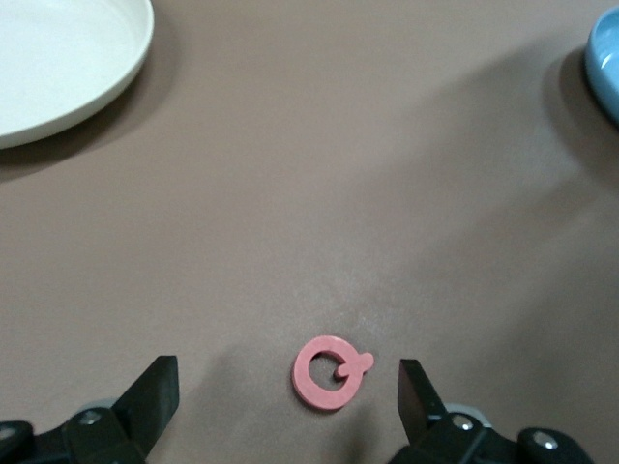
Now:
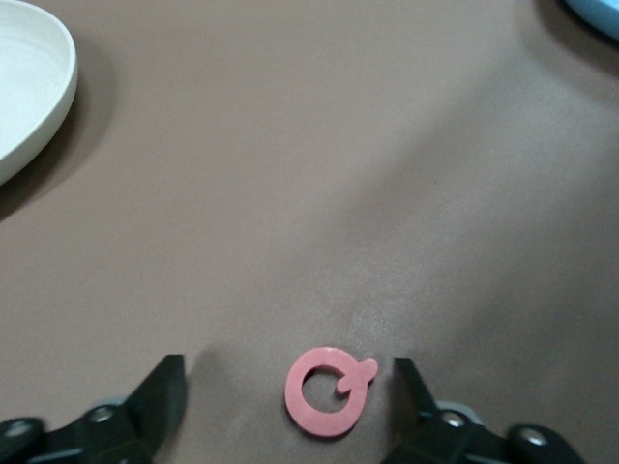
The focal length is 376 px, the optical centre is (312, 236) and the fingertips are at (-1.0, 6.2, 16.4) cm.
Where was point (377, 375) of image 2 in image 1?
[372, 368]
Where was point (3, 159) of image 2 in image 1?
[65, 115]
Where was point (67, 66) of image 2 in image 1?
[143, 36]
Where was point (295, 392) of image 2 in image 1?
[303, 368]
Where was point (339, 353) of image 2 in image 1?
[344, 343]
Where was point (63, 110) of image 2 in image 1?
[128, 79]
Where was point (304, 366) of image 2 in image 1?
[313, 348]
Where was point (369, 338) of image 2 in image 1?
[369, 337]
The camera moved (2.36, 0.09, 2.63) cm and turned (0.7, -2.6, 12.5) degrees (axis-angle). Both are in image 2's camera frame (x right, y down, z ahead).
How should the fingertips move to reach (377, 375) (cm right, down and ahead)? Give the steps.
Match in image 1: (372, 368)
Lens distortion: small
Corrected for the turn = (372, 368) rotated by (-0.7, 2.6, -12.5) degrees = (418, 356)
Shift in x = 418 - 377 = 41 px
Pixels from centre = 418 - 312 = 106 px
Depth = (focal length × move right - pixels from centre × move ahead) / shift = (376 × 2.36 - 106 × 2.63) / 41 = (887.36 - 278.78) / 41 = 608.58 / 41 = 14.8 cm
Right of the camera = (x - centre x) × depth / focal length = (377 - 312) × 14.8 / 376 = 2.6 cm
Down from the camera = (y - centre y) × depth / focal length = (375 - 236) × 14.8 / 376 = 5.5 cm
From the fingertips = (right, down, depth) - fingertips = (2.6, 5.5, 14.8) - (-1.0, 6.2, 16.4) = (3.6, -0.7, -1.6) cm
If I closed now, would that point be between the fingertips? maybe
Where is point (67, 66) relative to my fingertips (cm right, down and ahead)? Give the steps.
Match in image 1: (143, 36)
Lens distortion: small
Corrected for the turn = (143, 36) rotated by (-0.7, 2.6, -12.5) degrees = (127, 84)
Shift in x = 127 - 67 = 60 px
Pixels from centre = 127 - 312 = -185 px
Depth = (focal length × move right - pixels from centre × move ahead) / shift = (376 × 2.36 - (-185) × 2.63) / 60 = (887.36 - (-486.55)) / 60 = 1373.91 / 60 = 22.9 cm
Right of the camera ≈ -15.2 cm
Down from the camera ≈ -10.4 cm
From the fingertips = (right, down, depth) - fingertips = (-15.2, -10.4, 22.9) - (-1.0, 6.2, 16.4) = (-14.2, -16.6, 6.5) cm
If I closed now, would that point be between the fingertips? no
